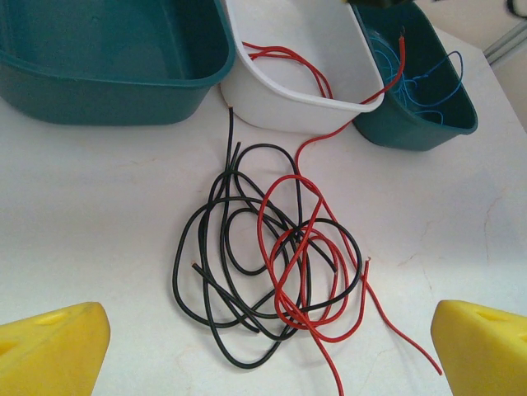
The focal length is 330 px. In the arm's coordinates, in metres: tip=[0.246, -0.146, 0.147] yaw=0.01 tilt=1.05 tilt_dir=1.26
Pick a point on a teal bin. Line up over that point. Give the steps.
Teal bin: pixel (85, 62)
Spot straight below the gripper: (165, 351)
Gap right in the picture ≈ -0.093 m
Gap up in the picture ≈ 0.200 m
Picture right, in the arm's axes = (cos(yaw), sin(yaw)) = (cos(0.01), sin(0.01)) = (1.000, 0.010)
Picture up, in the arm's axes = (-sin(yaw), cos(yaw)) = (-0.010, 1.000)
Move = gap right × picture right + gap up × picture up = -0.093 × (1.000, 0.010) + 0.200 × (-0.010, 1.000) = (-0.095, 0.199) m
New position = tip + move = (0.246, -0.146) + (-0.095, 0.199) = (0.151, 0.053) m
Distance to move = √((-0.095)² + 0.199²) = 0.221 m
Lined up before the move (within 0.02 m)? 0.221 ≥ 0.02, so no
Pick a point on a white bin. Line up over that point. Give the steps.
White bin: pixel (273, 94)
Spot straight below the gripper: (165, 351)
Gap right in the picture ≈ 0.046 m
Gap up in the picture ≈ 0.182 m
Picture right, in the arm's axes = (cos(yaw), sin(yaw)) = (cos(0.01), sin(0.01)) = (1.000, 0.010)
Picture up, in the arm's axes = (-sin(yaw), cos(yaw)) = (-0.010, 1.000)
Move = gap right × picture right + gap up × picture up = 0.046 × (1.000, 0.010) + 0.182 × (-0.010, 1.000) = (0.044, 0.182) m
New position = tip + move = (0.246, -0.146) + (0.044, 0.182) = (0.290, 0.036) m
Distance to move = √(0.044² + 0.182²) = 0.187 m
Lined up before the move (within 0.02 m)? 0.187 ≥ 0.02, so no
